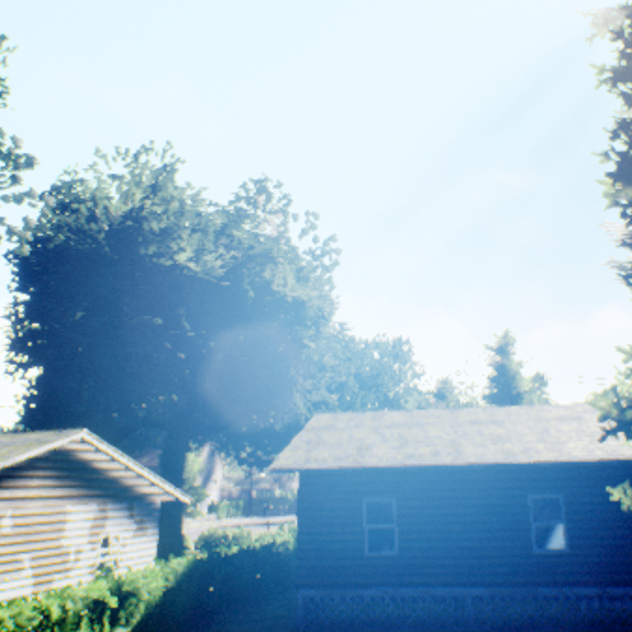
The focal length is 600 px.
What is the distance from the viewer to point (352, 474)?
19482 millimetres

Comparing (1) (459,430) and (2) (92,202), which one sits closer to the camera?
(1) (459,430)

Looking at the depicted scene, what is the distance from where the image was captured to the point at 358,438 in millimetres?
21110

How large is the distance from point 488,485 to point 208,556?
9679 mm

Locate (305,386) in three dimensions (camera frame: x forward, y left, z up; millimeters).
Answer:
(34668, 382, -3832)

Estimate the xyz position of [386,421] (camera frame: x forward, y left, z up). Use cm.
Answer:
(2304, -278, -393)

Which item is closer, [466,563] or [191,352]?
[466,563]

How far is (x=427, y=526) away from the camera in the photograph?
1859cm

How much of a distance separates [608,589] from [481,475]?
452 centimetres

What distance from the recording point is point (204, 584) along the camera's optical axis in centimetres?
2085

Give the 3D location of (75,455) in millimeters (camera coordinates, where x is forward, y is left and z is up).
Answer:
(20816, 7599, -4374)

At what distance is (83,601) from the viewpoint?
51.1 feet

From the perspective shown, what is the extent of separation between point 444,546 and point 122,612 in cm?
890

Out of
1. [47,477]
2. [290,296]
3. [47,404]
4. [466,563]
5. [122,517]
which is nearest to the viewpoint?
[466,563]

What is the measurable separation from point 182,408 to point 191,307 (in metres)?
7.16

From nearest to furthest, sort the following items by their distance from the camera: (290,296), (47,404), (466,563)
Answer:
1. (466,563)
2. (290,296)
3. (47,404)

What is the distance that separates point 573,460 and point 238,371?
21.3 meters

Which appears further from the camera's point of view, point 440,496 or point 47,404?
point 47,404

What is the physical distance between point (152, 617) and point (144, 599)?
1.45 m

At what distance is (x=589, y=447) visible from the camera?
696 inches

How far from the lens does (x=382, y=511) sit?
2856 cm

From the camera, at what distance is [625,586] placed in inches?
667

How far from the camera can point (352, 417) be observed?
24105 mm
